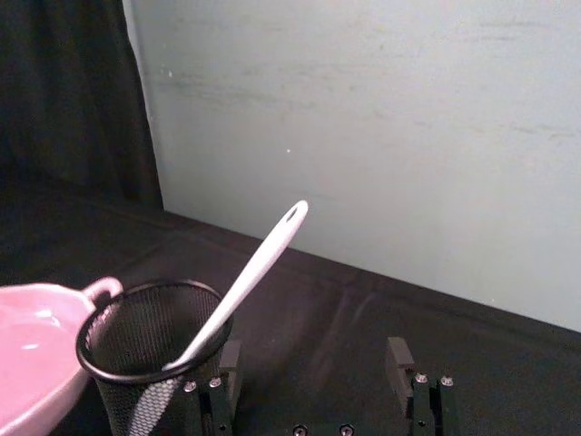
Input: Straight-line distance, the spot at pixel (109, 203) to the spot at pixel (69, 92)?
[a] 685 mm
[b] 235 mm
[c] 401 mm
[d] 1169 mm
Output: c
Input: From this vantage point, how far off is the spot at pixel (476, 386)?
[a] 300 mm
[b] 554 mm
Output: a
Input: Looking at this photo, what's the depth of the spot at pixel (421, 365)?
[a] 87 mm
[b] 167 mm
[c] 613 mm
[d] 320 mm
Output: d
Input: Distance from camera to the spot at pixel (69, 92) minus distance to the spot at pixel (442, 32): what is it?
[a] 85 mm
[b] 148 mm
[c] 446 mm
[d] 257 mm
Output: d
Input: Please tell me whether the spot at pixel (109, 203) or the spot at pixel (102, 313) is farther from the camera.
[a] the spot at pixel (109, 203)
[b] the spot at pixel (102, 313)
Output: a
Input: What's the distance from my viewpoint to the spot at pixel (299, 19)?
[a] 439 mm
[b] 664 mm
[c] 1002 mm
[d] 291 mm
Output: b
